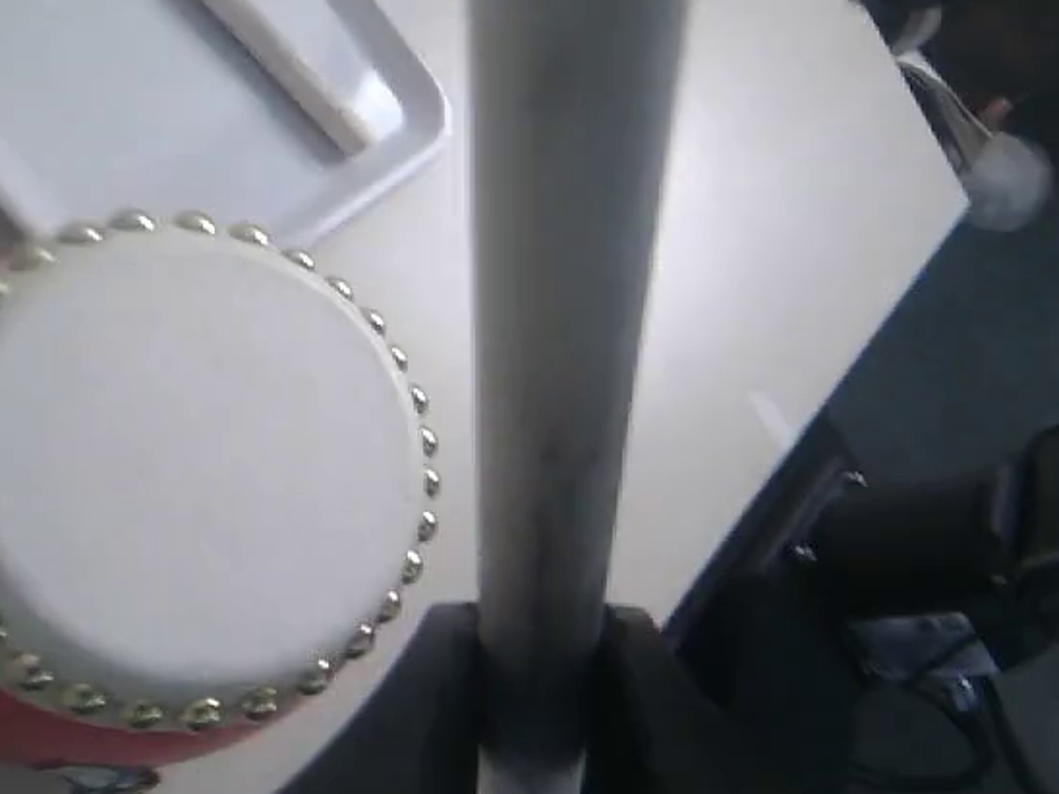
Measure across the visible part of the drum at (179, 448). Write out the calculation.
Physical span: about 12.4 cm
Edge pixels: (179, 217), (179, 760)
Span in pixels = 760 - 217 = 543 px
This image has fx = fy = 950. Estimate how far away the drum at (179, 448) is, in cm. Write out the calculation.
Depth = focal length * physical span / span in pixels = 950 * 12.4 / 543 = 21.7 cm
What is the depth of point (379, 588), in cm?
23.1
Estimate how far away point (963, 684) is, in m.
0.490
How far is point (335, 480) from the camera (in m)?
0.227
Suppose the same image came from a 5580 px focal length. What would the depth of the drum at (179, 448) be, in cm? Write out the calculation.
Depth = focal length * physical span / span in pixels = 5580 * 12.4 / 543 = 127.4 cm
